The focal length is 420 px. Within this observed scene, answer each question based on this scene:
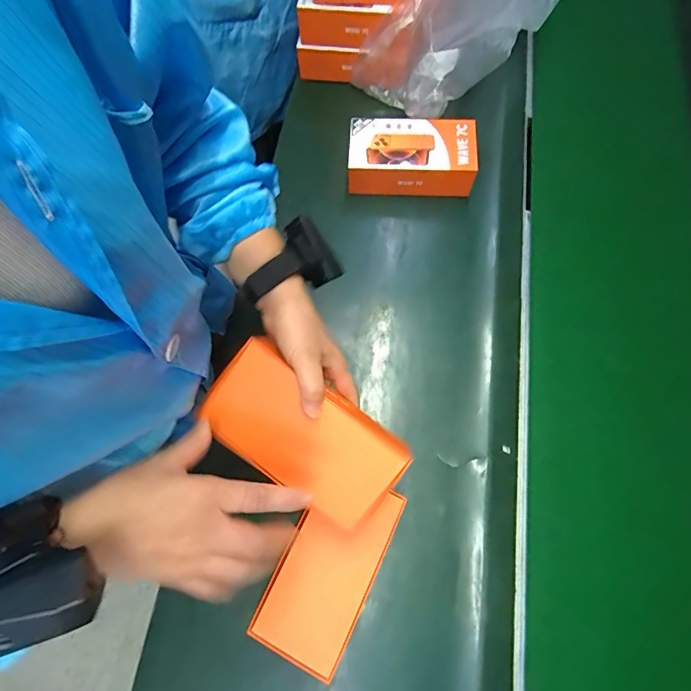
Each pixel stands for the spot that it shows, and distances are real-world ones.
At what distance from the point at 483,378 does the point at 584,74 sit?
0.99m

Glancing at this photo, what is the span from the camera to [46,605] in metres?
0.20

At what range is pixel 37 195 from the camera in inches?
6.39

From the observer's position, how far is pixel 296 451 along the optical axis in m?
0.37

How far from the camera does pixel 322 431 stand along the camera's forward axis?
1.205 ft

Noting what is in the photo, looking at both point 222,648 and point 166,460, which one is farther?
point 222,648

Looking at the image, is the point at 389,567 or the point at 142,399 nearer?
the point at 142,399

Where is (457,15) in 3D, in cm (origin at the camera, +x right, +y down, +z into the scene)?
(17.0, -50.2, 63.2)

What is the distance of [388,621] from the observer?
460 mm

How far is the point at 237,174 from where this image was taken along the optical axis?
0.35m

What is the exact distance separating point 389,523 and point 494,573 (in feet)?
0.48

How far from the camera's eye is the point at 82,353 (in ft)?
0.68

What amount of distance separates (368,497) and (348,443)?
0.05 metres

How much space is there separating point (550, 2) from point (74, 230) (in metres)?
0.83

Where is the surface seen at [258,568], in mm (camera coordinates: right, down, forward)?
(-61, 157, 292)

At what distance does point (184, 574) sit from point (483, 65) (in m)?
0.78

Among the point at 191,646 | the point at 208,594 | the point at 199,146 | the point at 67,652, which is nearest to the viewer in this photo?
the point at 208,594

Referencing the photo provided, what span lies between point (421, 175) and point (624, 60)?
75.0 centimetres

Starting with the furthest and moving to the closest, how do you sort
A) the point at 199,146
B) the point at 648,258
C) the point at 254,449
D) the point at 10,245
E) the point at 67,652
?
the point at 67,652 > the point at 648,258 > the point at 254,449 > the point at 199,146 > the point at 10,245

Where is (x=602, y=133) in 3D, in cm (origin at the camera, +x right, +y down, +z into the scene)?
(62.3, -51.4, 100.9)

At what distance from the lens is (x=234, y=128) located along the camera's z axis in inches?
13.77

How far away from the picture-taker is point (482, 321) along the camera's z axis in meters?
0.56

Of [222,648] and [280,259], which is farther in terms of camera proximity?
[222,648]
